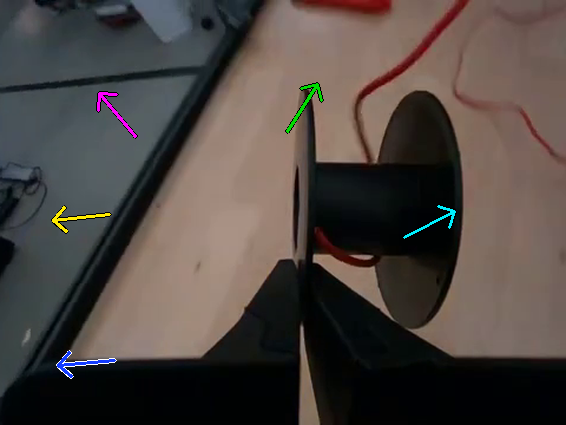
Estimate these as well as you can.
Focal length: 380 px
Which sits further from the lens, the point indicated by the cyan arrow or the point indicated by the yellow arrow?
The point indicated by the yellow arrow.
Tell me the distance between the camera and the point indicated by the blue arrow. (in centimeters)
Around 3.5 cm.
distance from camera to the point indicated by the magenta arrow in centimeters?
Around 230.1 cm.
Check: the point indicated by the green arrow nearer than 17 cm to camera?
Nope.
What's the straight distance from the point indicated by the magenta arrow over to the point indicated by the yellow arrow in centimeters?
Around 91.4 cm.
